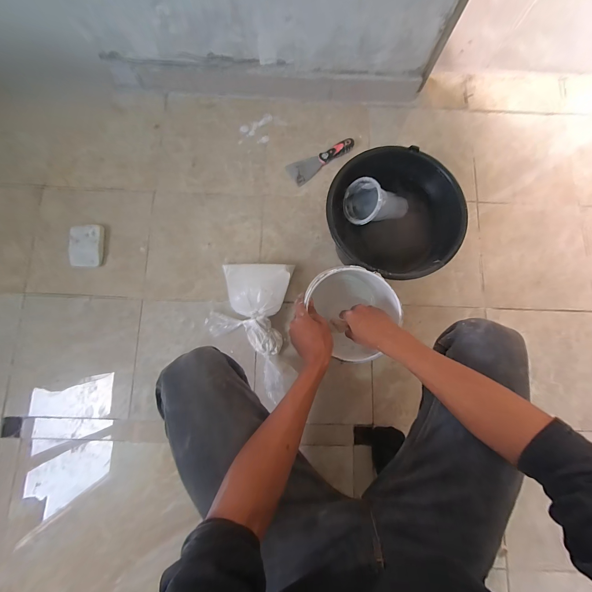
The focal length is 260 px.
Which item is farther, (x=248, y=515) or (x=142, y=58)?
(x=142, y=58)

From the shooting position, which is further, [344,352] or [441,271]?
[441,271]

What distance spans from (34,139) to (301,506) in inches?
40.18

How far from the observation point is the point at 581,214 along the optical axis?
72.4 centimetres

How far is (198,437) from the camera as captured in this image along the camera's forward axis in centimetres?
35.6

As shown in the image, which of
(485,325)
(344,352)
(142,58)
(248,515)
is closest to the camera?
(248,515)

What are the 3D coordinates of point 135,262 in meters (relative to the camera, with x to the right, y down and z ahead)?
(-0.411, -0.086, 0.673)

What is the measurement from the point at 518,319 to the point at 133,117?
1170 mm

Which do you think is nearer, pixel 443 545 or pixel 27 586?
pixel 443 545

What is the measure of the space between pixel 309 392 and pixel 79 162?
2.645ft

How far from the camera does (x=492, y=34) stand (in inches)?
34.19

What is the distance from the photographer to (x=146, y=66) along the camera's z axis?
67.1 cm

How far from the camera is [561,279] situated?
0.685 m

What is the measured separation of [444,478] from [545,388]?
0.475 meters

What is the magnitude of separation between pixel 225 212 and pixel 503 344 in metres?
0.663

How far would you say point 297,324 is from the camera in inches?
18.62

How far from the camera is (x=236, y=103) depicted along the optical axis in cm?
73.2

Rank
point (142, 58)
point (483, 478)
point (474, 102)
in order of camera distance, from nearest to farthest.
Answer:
point (483, 478) → point (142, 58) → point (474, 102)

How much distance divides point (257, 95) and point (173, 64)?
0.219 meters

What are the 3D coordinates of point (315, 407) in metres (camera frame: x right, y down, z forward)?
(0.047, 0.270, 0.639)

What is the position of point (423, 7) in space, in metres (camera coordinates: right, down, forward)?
(0.271, -0.613, 0.559)

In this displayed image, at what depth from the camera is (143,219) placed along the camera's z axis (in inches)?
27.29

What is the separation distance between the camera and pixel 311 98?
2.506 feet
